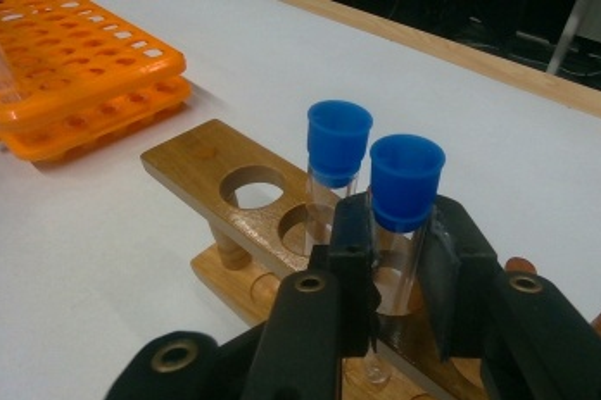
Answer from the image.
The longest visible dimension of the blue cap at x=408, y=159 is 1.9 cm.
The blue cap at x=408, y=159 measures 1.3 cm across.
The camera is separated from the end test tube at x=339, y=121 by 8.0 cm.
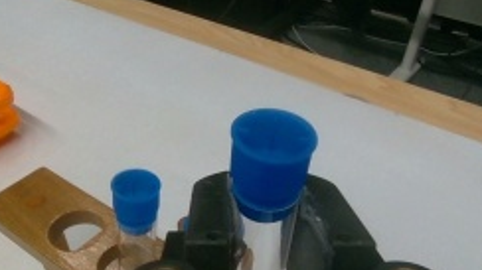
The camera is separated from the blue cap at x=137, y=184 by 14.4 cm.
